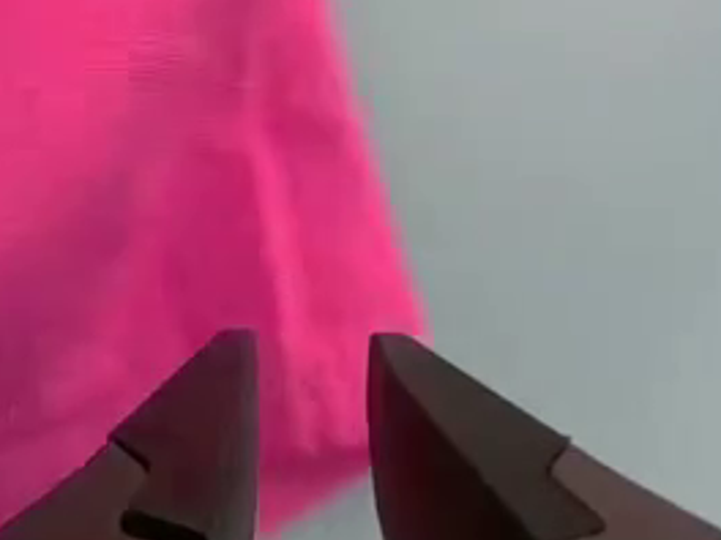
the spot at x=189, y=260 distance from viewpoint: 0.16 meters
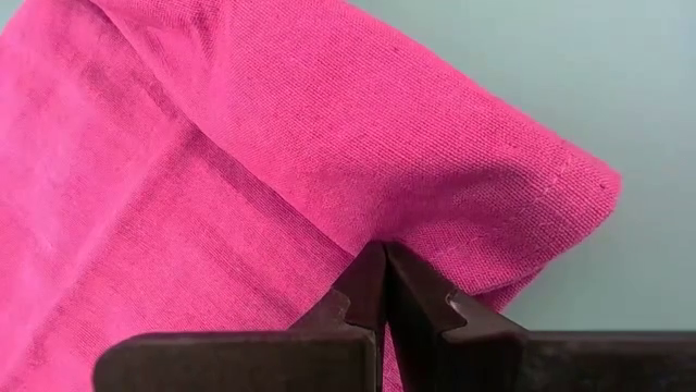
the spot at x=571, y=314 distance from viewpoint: 0.10 meters
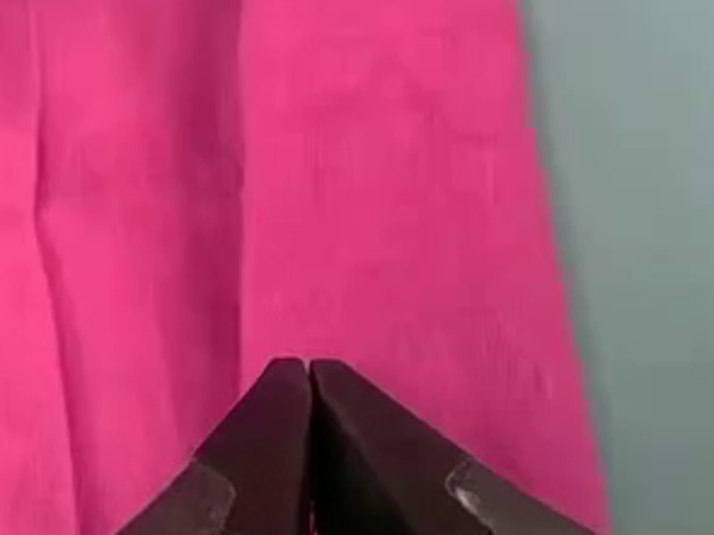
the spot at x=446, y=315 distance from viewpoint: 0.14 meters
